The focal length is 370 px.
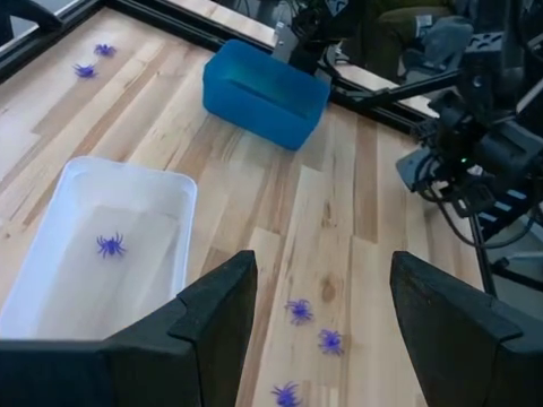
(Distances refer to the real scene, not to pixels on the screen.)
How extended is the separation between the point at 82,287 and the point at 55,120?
23.7 cm

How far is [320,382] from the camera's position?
0.375 meters

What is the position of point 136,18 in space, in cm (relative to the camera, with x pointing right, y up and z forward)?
(-24.1, 33.1, 67.0)

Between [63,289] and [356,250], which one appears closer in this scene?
[63,289]

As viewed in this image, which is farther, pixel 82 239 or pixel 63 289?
pixel 82 239

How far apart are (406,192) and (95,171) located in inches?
18.51

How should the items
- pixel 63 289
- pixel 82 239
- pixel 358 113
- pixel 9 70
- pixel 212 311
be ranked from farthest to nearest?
1. pixel 358 113
2. pixel 9 70
3. pixel 82 239
4. pixel 63 289
5. pixel 212 311

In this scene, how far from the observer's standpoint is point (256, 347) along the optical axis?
378 millimetres

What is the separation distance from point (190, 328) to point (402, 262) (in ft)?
0.192

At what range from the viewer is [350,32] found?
597 mm

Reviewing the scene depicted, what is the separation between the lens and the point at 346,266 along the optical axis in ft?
1.569

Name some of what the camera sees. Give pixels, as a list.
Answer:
- clear bin (110, 244)

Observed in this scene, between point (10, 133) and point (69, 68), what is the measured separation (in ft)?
0.490

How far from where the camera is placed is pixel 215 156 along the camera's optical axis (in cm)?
52.6

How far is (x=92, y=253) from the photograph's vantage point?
15.15 inches

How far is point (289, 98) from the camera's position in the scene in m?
0.633

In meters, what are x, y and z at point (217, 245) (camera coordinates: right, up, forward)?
(-0.063, -0.050, 0.439)

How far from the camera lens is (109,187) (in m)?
0.407
